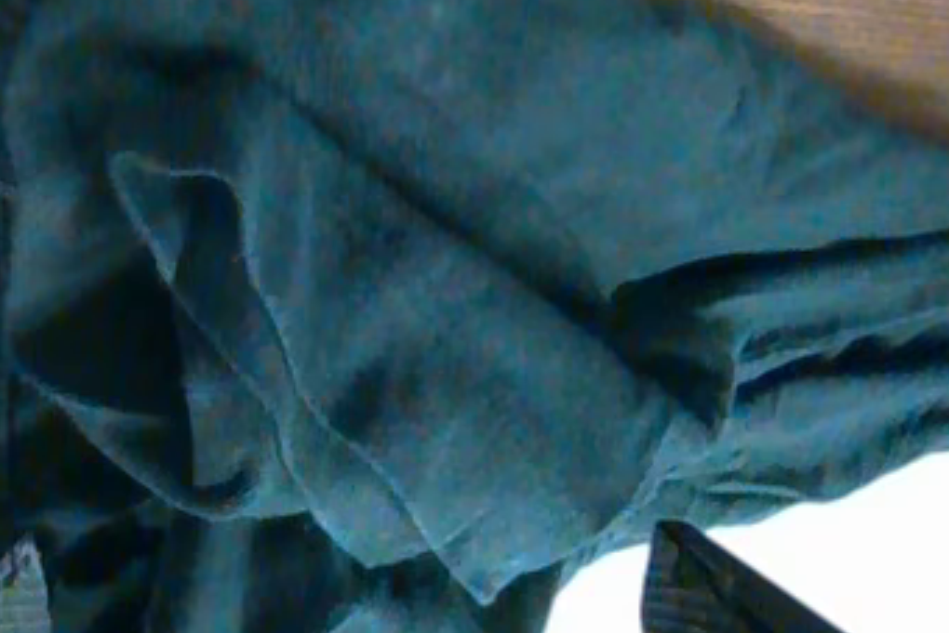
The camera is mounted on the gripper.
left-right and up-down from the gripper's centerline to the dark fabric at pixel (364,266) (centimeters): right: 0.3; up: 1.3
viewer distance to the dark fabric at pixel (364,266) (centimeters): 13.1
